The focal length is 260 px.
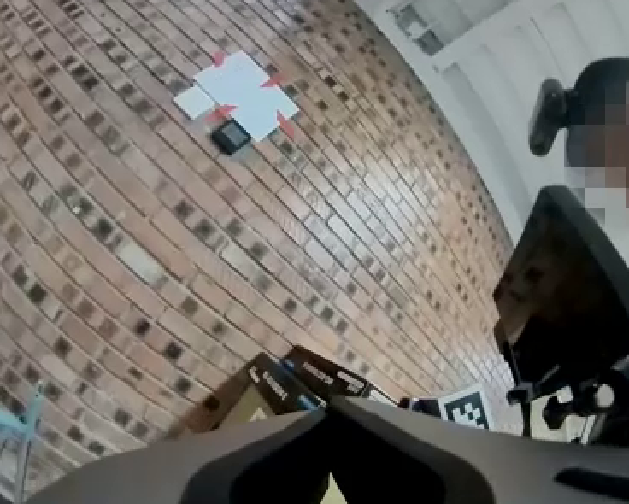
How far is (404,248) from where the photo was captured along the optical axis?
1.008 metres

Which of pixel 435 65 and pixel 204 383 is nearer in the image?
pixel 204 383

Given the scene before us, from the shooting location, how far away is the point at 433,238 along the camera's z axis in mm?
1100

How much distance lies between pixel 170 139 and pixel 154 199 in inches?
7.01

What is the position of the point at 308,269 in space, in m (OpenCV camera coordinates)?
(-0.019, 0.053, 0.806)

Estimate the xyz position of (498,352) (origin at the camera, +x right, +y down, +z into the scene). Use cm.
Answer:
(117.7, 63.3, 135.2)

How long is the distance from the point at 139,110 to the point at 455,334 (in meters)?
1.534

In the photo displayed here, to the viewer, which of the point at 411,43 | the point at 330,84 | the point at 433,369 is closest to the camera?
the point at 330,84

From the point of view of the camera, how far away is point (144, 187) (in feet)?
2.013

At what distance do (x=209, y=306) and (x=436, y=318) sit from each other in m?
0.947

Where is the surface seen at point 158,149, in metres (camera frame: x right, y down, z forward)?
(-0.428, -0.286, 0.634)

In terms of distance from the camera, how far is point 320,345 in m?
0.799

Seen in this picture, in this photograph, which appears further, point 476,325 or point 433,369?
point 476,325

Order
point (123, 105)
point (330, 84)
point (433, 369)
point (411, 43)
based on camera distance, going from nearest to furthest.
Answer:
point (123, 105) → point (330, 84) → point (433, 369) → point (411, 43)

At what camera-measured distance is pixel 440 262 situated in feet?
3.645

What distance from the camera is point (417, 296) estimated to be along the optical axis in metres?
1.022

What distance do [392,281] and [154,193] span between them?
0.842m

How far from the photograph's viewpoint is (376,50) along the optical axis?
106.8 centimetres

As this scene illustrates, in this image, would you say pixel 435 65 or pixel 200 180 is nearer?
pixel 200 180

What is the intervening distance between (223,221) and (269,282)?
0.718 feet

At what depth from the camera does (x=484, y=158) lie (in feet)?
4.649

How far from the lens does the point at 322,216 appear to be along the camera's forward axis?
2.779 ft

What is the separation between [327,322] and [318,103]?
777 mm
